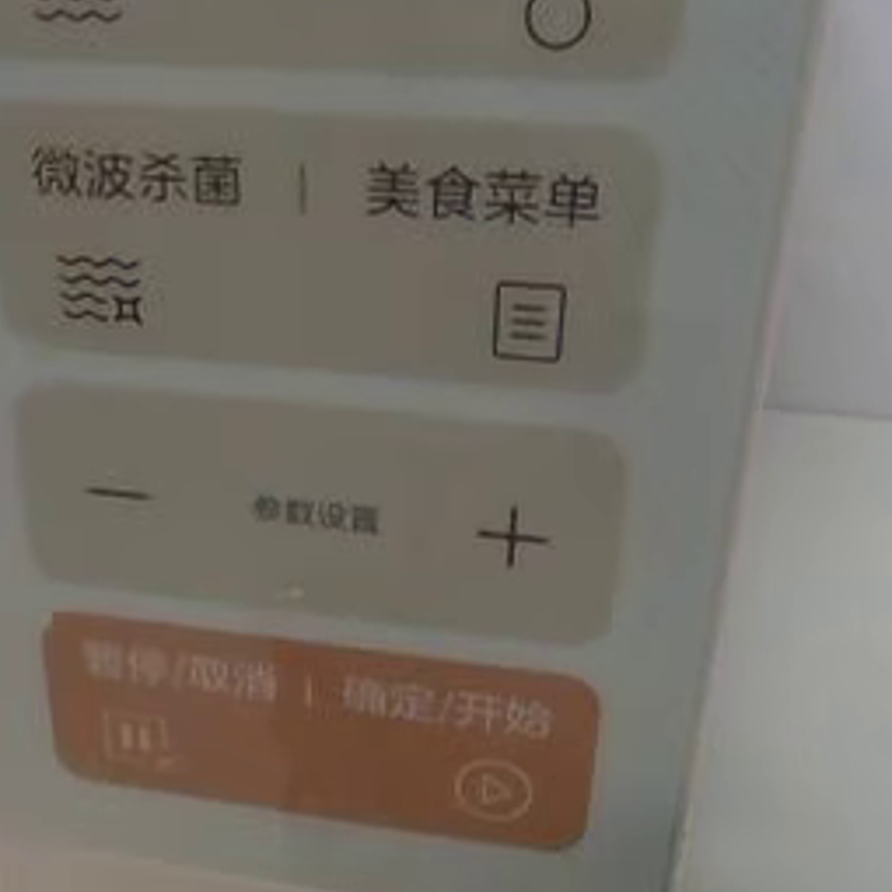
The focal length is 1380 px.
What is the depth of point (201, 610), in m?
0.141
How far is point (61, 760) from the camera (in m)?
0.157
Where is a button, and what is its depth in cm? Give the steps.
Location: (397, 519)
Edges: (26, 486), (622, 540)
Size in pixels = √((622 − 26)² + (540 − 486)²) = 598 px
Actual size ≈ 5.9 cm
Depth = focal length × actual size ÷ size in pixels = 1380 × 5.9 ÷ 598 = 13.6 cm
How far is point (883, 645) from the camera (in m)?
0.316
